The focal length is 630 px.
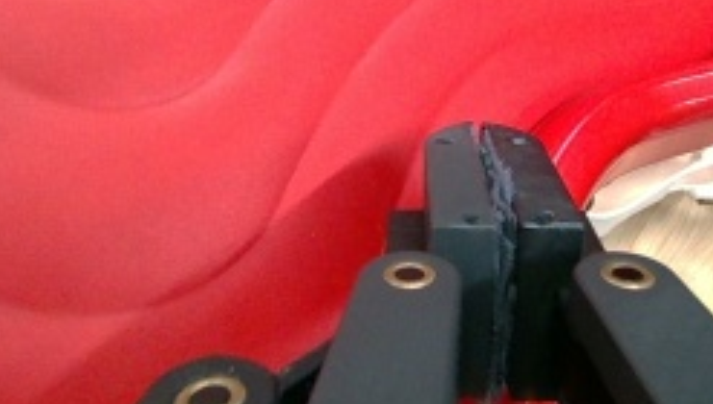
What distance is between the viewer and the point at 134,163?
0.323ft

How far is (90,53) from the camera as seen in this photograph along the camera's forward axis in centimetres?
9.7

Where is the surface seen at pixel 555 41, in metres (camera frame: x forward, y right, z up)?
(0.137, 0.045, 0.036)

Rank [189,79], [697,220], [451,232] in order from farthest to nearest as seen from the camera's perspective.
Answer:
[697,220] > [189,79] > [451,232]

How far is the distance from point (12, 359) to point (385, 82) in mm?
73

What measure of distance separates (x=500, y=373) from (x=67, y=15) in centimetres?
8.2

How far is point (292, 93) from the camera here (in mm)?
111

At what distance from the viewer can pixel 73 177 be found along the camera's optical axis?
94 mm

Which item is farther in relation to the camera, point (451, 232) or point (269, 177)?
point (269, 177)

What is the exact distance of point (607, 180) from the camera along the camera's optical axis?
12.5cm

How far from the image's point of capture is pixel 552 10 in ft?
0.45

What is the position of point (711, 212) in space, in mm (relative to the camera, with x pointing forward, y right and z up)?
(494, 294, -9)

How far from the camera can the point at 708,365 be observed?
0.184 ft

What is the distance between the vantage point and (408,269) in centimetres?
7.4

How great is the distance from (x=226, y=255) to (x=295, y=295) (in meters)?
0.01

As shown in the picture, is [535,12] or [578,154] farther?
[535,12]

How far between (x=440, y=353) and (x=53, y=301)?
0.192ft

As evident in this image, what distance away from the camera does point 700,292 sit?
457 mm

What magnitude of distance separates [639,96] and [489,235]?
0.07 m

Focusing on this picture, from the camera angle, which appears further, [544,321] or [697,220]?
[697,220]

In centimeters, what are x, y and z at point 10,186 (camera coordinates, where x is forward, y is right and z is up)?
(9.0, -4.7, 0.2)

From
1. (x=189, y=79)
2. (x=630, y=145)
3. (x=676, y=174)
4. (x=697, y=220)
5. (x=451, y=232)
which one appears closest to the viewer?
(x=451, y=232)

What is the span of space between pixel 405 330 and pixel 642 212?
483mm
